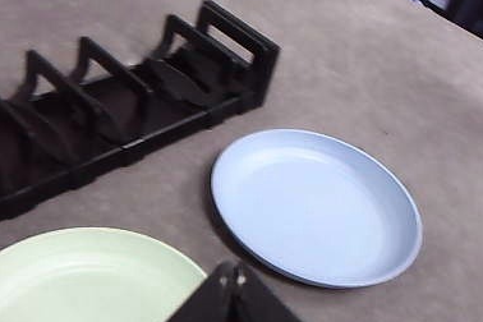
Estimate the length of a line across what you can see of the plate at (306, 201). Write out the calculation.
Physical size ≈ 20.0 cm
Edge pixels: (218, 159), (414, 258)
Size in pixels = √((414 − 218)² + (258 − 159)²) = 220 px
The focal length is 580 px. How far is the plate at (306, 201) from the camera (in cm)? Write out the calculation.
Distance from the camera = focal length × physical size ÷ size in pixels = 580 × 20.0 ÷ 220 = 52.7 cm
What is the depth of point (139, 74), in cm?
64.5
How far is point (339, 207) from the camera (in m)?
0.568
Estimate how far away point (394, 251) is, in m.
0.534
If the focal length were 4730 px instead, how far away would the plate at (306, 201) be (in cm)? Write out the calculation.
Distance from the camera = focal length × physical size ÷ size in pixels = 4730 × 20.0 ÷ 220 = 430.0 cm
